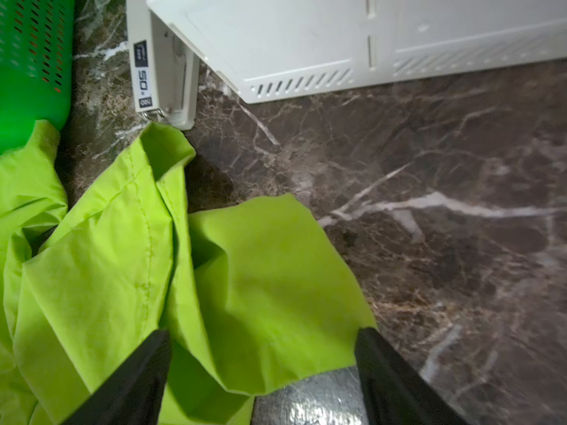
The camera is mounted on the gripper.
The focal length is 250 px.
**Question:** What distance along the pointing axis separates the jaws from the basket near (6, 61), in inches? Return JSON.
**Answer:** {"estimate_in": 6.8}

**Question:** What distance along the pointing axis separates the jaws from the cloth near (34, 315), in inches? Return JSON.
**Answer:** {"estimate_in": 3.3}

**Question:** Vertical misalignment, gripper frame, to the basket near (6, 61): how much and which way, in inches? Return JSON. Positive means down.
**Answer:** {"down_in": -3.6}

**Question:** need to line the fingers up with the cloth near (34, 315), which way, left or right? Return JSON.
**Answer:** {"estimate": "left"}

